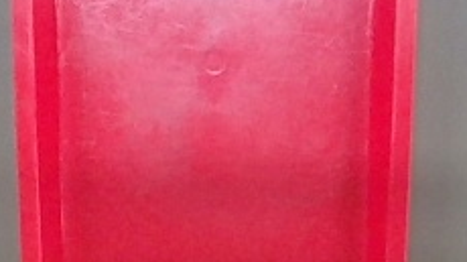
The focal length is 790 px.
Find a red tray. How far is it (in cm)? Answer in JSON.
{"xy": [218, 1], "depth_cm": 54.1}
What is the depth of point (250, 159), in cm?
55.8
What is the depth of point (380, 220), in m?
0.549
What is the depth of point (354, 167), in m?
0.558
